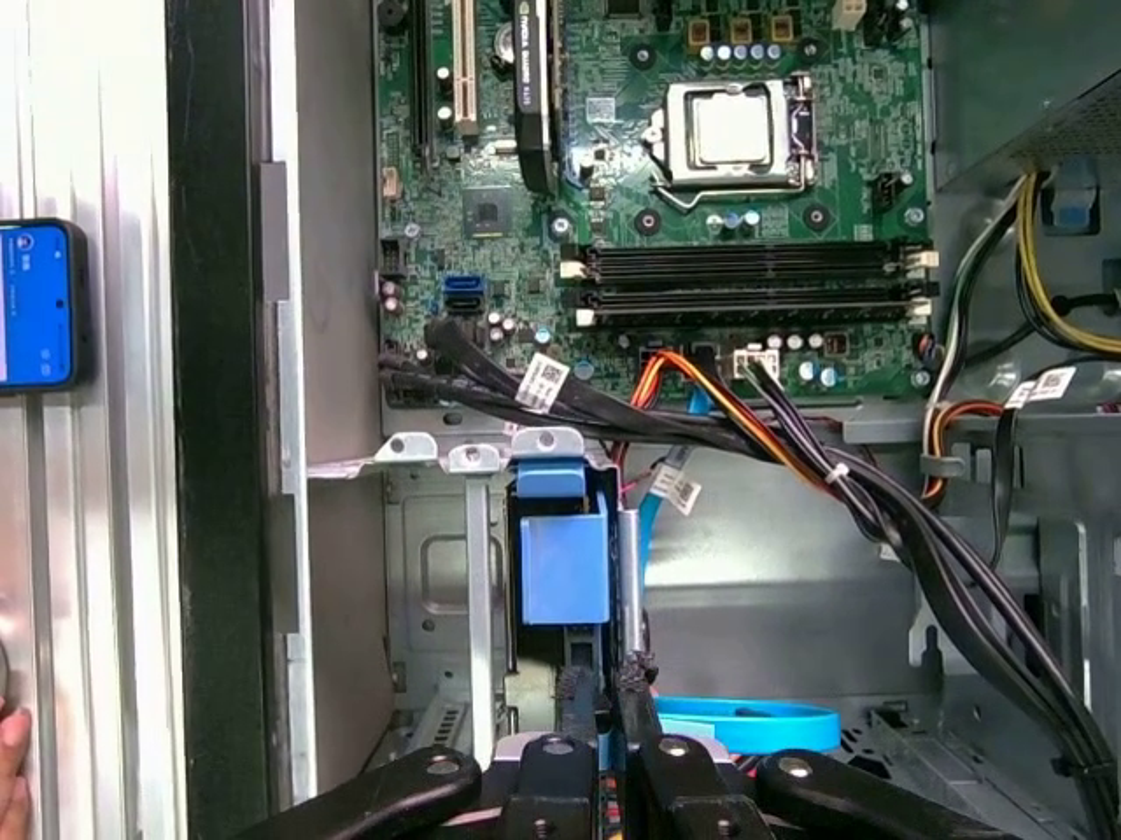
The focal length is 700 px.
Given the motherboard at pixel (x=624, y=179), is the phone left or right of it in the image? -> left
which way does the processor socket need to move to get to the phone? left or right? -> left
To be placed on the phone, does the processor socket have to go down or up in the frame? -> down
Is the processor socket too wide to be grasped by fingers that can open only to 2 cm? -> Yes
